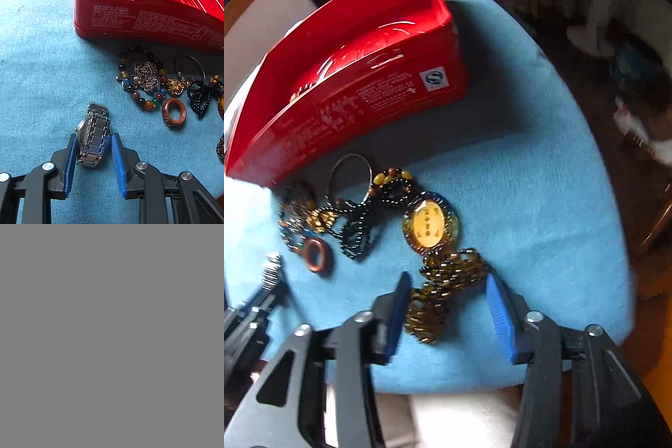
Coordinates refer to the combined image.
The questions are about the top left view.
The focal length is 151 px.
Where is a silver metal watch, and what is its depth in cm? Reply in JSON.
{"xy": [93, 135], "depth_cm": 11.4}
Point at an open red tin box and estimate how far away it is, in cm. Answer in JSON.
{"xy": [143, 13], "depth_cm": 12.2}
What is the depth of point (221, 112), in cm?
14.9
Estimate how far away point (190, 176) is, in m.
0.062
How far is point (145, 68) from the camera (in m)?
0.145
